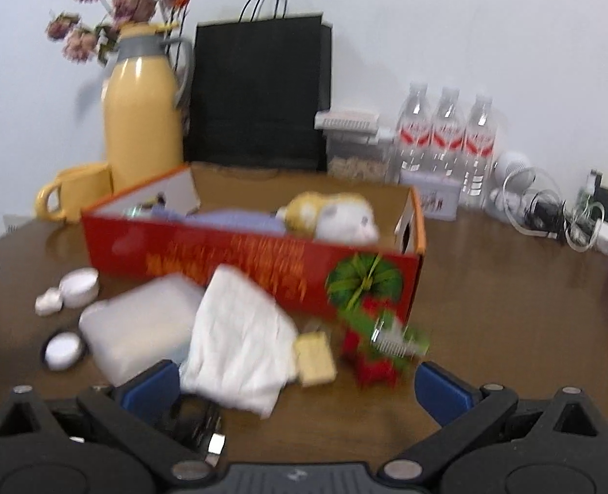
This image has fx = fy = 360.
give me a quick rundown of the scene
A brown table holds an open red box with a plush toy and some purplish fabric inside. A white cloth, a translucent container and other small items lie in front of it, near the gripper. Behind are a pitcher, a dark shopping bag, some bottles and a tangle of cables.

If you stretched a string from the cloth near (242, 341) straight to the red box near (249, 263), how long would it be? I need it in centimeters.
8.3 cm

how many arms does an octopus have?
Eight

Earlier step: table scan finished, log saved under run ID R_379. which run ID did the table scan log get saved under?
The table scan log was saved under run ID R_379.

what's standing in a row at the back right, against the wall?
Three clear plastic bottles

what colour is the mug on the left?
Yellow

